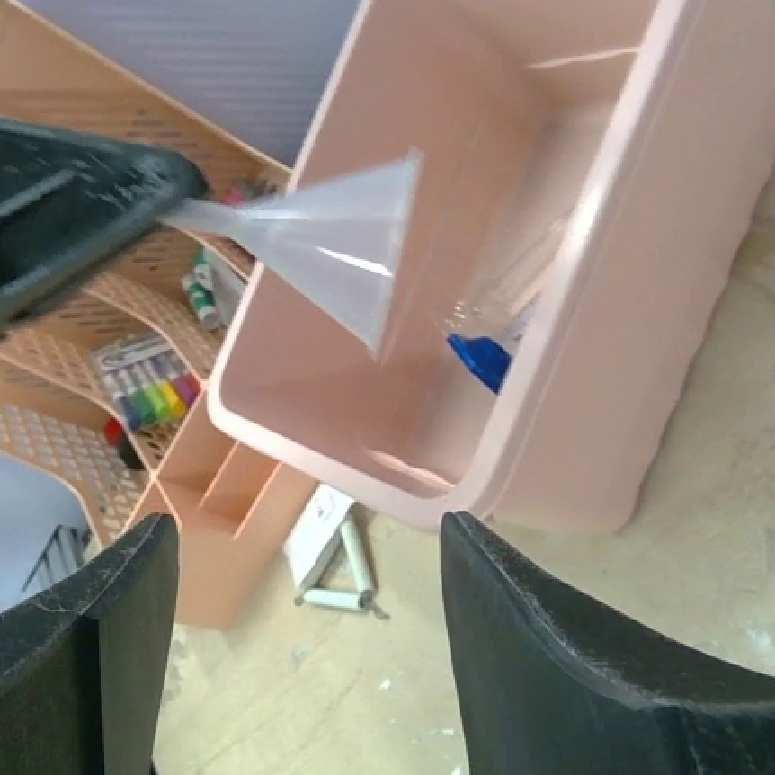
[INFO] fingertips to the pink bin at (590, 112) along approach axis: 370 millimetres
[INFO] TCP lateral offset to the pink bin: 168 millimetres to the right
